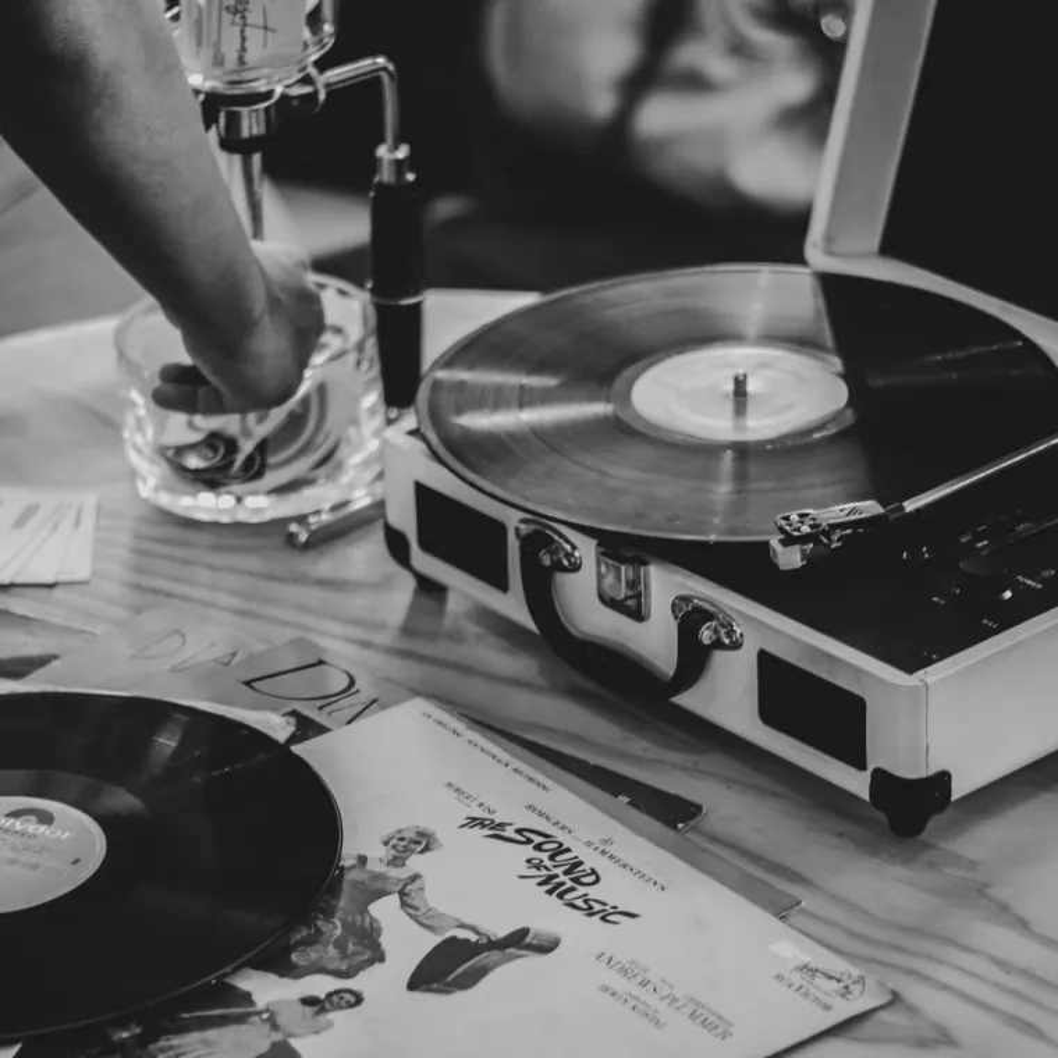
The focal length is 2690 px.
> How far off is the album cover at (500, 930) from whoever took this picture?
43.9 inches
